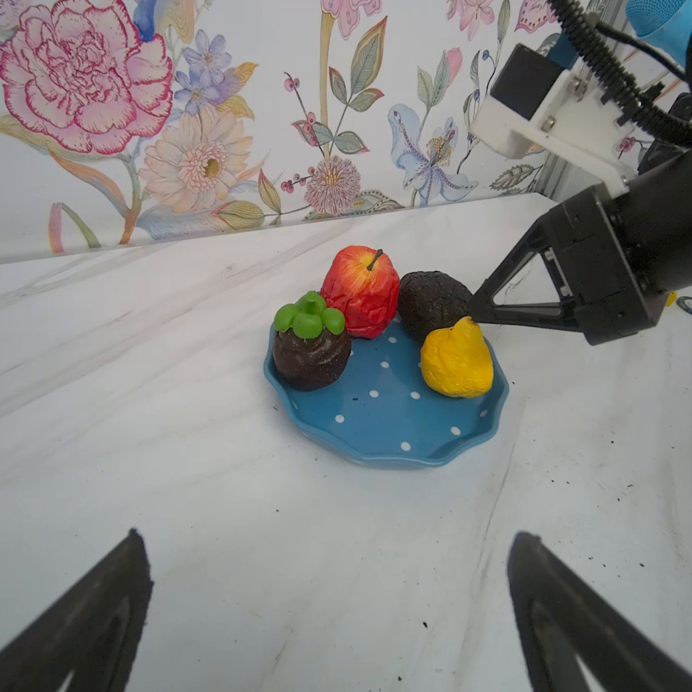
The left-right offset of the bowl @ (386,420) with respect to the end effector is 4.1 centimeters right.
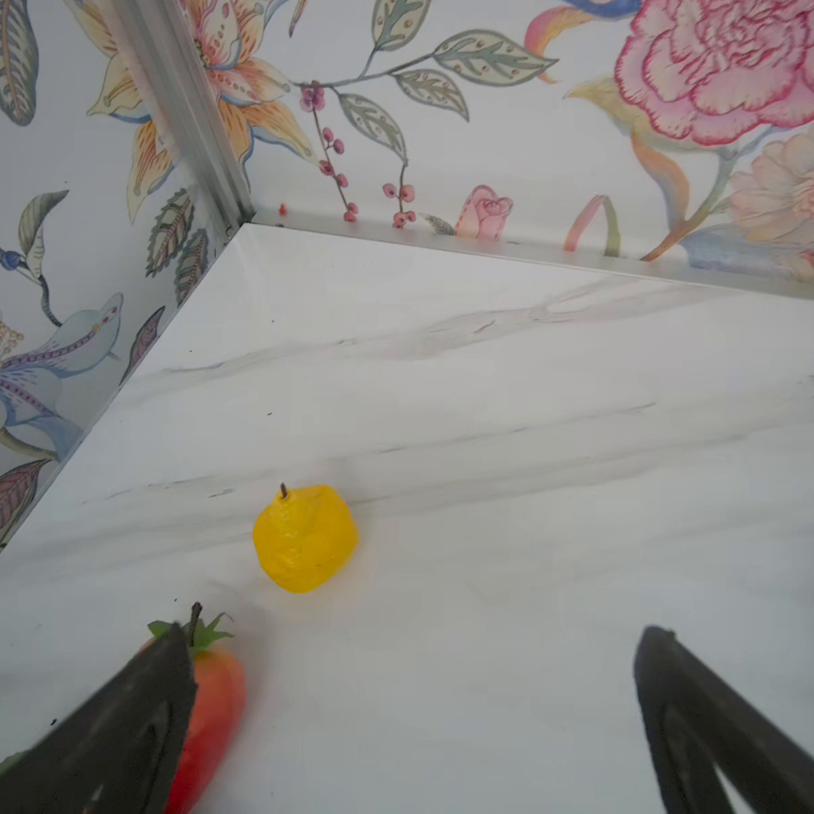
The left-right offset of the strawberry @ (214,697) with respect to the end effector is 9.1 centimeters left.
